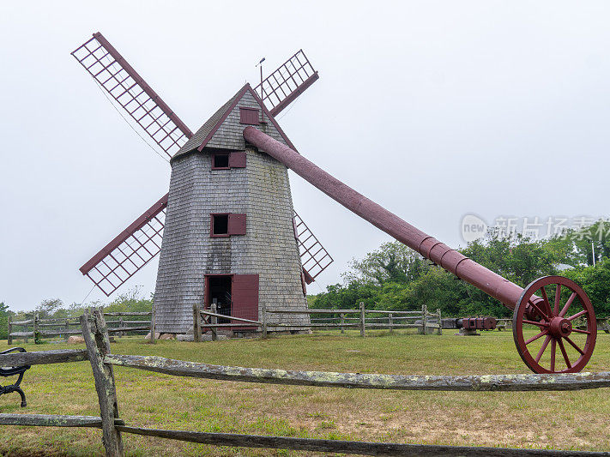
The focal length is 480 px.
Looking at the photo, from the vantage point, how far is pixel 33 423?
386cm

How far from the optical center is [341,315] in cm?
1975

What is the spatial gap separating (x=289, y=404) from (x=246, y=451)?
66.1 inches

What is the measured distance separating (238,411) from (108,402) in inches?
80.2

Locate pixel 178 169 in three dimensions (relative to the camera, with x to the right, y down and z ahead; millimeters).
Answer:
(-5033, -2349, 19056)

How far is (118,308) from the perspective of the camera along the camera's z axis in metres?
48.4

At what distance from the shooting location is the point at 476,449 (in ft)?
9.62

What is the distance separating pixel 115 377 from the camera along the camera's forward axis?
7904 millimetres

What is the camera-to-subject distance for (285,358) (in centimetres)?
970

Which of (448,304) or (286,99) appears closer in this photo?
(286,99)

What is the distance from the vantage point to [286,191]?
19069 mm

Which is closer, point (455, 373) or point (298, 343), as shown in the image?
point (455, 373)

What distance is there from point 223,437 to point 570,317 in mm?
5733

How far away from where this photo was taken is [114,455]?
3690 millimetres

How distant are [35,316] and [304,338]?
10.8 meters

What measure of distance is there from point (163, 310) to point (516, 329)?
45.9ft

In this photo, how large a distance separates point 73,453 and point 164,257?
1473cm

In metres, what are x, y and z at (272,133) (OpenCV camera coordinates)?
(-1.29, -3.77, 19.01)

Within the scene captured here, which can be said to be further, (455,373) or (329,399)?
(455,373)

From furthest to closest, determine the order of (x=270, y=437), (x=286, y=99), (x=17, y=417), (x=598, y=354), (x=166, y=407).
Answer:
1. (x=286, y=99)
2. (x=598, y=354)
3. (x=166, y=407)
4. (x=17, y=417)
5. (x=270, y=437)

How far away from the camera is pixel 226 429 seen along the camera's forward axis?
4.63m

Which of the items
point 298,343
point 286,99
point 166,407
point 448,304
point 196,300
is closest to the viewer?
point 166,407

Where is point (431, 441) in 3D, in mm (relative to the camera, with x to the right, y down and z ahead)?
(1108, 1864, 4179)
